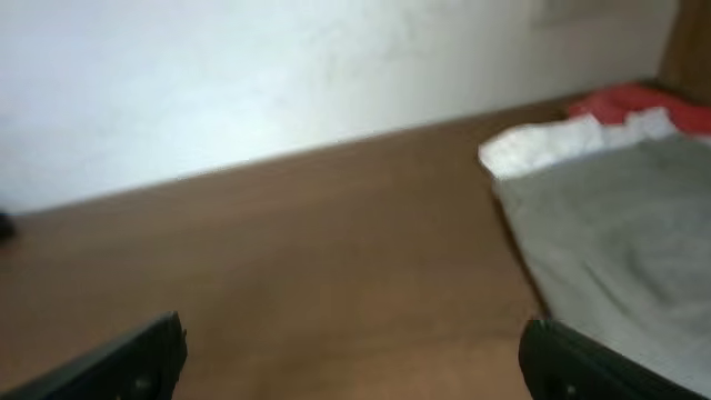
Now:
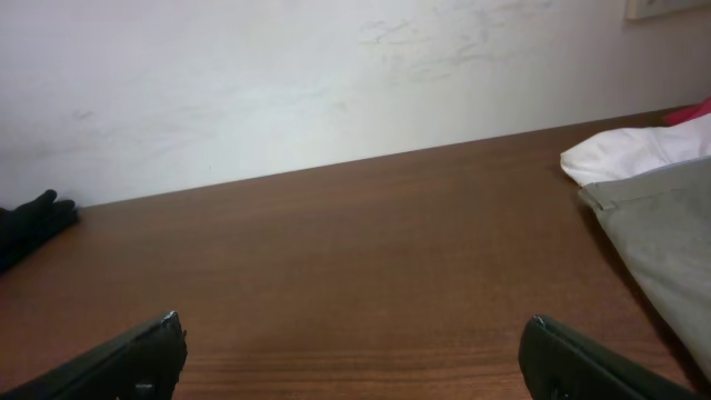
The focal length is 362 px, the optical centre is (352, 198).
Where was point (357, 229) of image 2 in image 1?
[307, 230]
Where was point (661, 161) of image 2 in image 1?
[554, 156]
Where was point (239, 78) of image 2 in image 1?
[171, 79]
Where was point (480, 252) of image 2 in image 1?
[415, 248]
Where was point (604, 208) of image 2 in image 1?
[511, 204]
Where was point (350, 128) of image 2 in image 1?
[291, 123]
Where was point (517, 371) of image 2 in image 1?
[444, 352]
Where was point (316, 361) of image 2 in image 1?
[285, 362]
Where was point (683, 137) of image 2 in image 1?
[571, 135]
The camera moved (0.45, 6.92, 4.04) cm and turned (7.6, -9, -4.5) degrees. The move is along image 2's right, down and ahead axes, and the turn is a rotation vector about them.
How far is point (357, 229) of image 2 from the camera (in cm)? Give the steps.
Match in image 1: (307, 230)
Lens distortion: small
Without the rotation = (307, 230) rotated by (-7.6, 9, 4.5) degrees = (359, 277)
Shift in y = 277 − 229 = 48 px
Pixels from centre = 277 − 198 = 79 px
Depth = (focal length × move down − pixels from centre × move ahead) / shift = (362 × 6.92 − 79 × 4.04) / 48 = (2505.04 − 319.16) / 48 = 2185.88 / 48 = 45.5 cm
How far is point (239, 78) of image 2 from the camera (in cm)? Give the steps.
Match in image 1: (171, 79)
Lens distortion: small
Without the rotation = (171, 79) rotated by (-7.6, 9, 4.5) degrees = (249, 125)
Shift in y = 125 − 78 = 47 px
Pixels from centre = 125 − 198 = -73 px
Depth = (focal length × move down − pixels from centre × move ahead) / shift = (362 × 6.92 − (-73) × 4.04) / 47 = (2505.04 − (-294.92)) / 47 = 2799.96 / 47 = 59.6 cm
